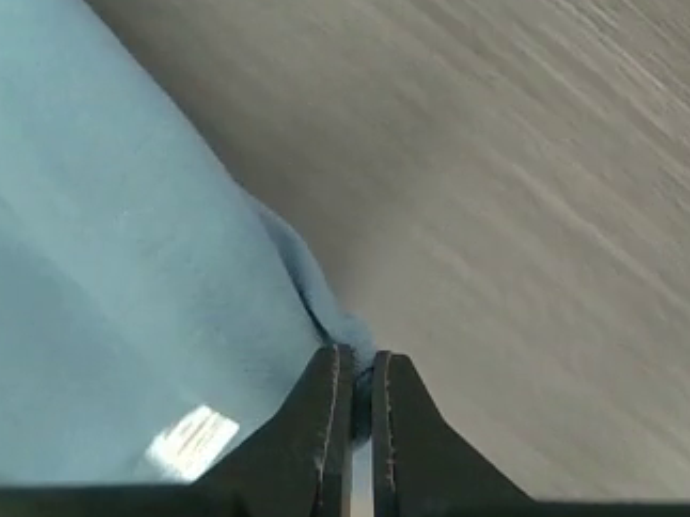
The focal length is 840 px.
The camera is separated from the surface at x=317, y=65 by 0.256 m.
In this image, the depth of the surface at x=118, y=428 is roughly 0.243 m.
Measured from the camera, the small white neck label at x=191, y=439 is 0.242 m away.
The range from the camera to the surface at x=458, y=278 is 0.268 m.
